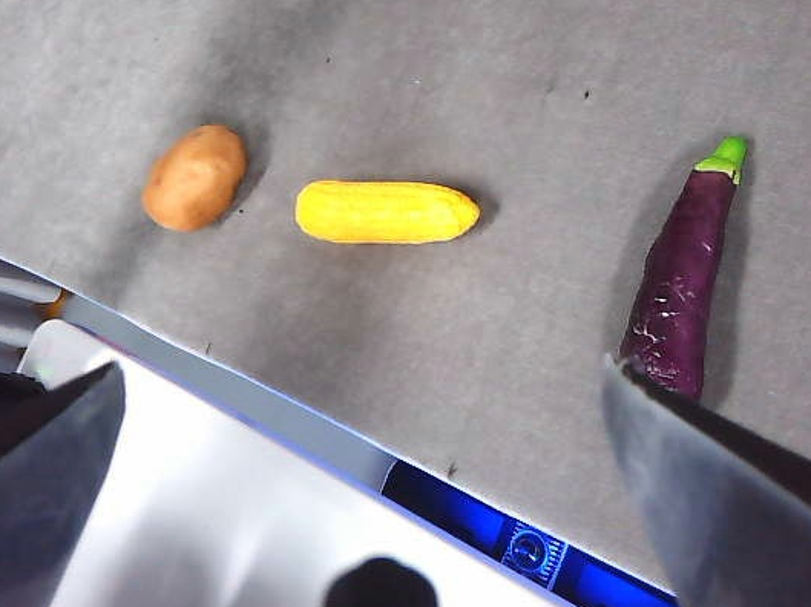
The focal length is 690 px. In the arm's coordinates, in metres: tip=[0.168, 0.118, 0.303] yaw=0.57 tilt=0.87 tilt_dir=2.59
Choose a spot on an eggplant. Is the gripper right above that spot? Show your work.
Eggplant: pixel (664, 337)
Where the gripper would land: (625, 495)
Gap right in the picture ≈ 0.034 m
Gap up in the picture ≈ 0.071 m
Picture right, in the arm's axes = (cos(yaw), sin(yaw)) = (cos(0.57), sin(0.57)) = (0.842, 0.540)
Picture up, in the arm's axes = (-sin(yaw), cos(yaw)) = (-0.540, 0.842)
Move = gap right × picture right + gap up × picture up = 0.034 × (0.842, 0.540) + 0.071 × (-0.540, 0.842) = (-0.010, 0.078) m
Target = tip + move = (0.168, 0.118) + (-0.010, 0.078) = (0.158, 0.196) m
Length of the move = √((-0.010)² + 0.078²) = 0.079 m
Lined up (within 0.02 m)? 0.079 ≥ 0.02, so no
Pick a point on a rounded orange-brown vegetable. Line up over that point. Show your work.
Rounded orange-brown vegetable: pixel (195, 178)
Where the gripper would land: (625, 495)
Gap right in the picture ≈ -0.277 m
Gap up in the picture ≈ 0.227 m
Picture right, in the arm's axes = (cos(yaw), sin(yaw)) = (cos(0.57), sin(0.57)) = (0.842, 0.540)
Picture up, in the arm's axes = (-sin(yaw), cos(yaw)) = (-0.540, 0.842)
Move = gap right × picture right + gap up × picture up = -0.277 × (0.842, 0.540) + 0.227 × (-0.540, 0.842) = (-0.356, 0.042) m
Target = tip + move = (0.168, 0.118) + (-0.356, 0.042) = (-0.188, 0.160) m
Length of the move = √((-0.356)² + 0.042²) = 0.358 m
Lined up before moving (within 0.02 m)? 0.358 ≥ 0.02, so no
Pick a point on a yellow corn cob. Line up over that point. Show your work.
Yellow corn cob: pixel (345, 212)
Where the gripper would land: (625, 495)
Gap right in the picture ≈ -0.149 m
Gap up in the picture ≈ 0.176 m
Picture right, in the arm's axes = (cos(yaw), sin(yaw)) = (cos(0.57), sin(0.57)) = (0.842, 0.540)
Picture up, in the arm's axes = (-sin(yaw), cos(yaw)) = (-0.540, 0.842)
Move = gap right × picture right + gap up × picture up = -0.149 × (0.842, 0.540) + 0.176 × (-0.540, 0.842) = (-0.220, 0.068) m
Target = tip + move = (0.168, 0.118) + (-0.220, 0.068) = (-0.052, 0.186) m
Length of the move = √((-0.220)² + 0.068²) = 0.230 m
Lined up before moving (within 0.02 m)? 0.230 ≥ 0.02, so no
